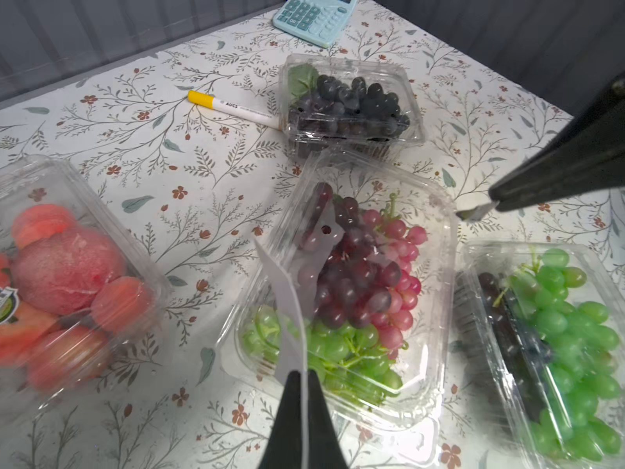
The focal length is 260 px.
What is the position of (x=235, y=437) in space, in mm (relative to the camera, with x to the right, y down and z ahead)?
(-60, 148, 202)

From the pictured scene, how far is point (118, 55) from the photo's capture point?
405mm

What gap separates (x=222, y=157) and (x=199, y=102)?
0.314 ft

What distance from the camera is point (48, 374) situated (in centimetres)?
16.9

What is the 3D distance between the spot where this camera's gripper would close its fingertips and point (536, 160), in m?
0.125

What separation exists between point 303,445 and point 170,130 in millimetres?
370

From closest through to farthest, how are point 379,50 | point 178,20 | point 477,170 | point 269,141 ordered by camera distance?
point 269,141, point 477,170, point 178,20, point 379,50

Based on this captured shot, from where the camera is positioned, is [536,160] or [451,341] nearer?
[536,160]

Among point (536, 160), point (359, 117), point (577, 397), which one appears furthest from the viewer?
point (359, 117)

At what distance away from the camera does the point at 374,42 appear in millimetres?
519

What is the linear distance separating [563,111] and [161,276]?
700 mm

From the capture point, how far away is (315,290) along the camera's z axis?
204 millimetres

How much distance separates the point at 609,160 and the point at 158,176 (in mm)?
352

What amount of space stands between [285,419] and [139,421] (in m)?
0.198

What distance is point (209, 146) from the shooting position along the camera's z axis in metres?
0.332

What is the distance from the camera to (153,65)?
38.6 centimetres

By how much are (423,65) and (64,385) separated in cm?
64.8

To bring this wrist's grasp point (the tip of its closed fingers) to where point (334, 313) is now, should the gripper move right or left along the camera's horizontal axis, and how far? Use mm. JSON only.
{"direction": "right", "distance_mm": 21}

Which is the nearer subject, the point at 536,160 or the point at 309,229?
the point at 536,160

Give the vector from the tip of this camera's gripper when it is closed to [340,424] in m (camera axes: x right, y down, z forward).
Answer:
(0.027, 0.097, 0.123)

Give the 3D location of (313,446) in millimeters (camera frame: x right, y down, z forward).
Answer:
(0, 48, 63)

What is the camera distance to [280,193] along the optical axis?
0.317 m

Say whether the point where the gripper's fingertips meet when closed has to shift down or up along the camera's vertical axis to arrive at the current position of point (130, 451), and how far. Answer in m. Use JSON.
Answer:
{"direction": "down", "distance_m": 0.100}

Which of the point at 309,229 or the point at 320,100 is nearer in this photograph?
the point at 309,229

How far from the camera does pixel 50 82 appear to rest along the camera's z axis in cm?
36.1

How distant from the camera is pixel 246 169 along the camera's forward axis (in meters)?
0.325

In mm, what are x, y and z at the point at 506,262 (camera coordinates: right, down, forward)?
(193, 26, 272)
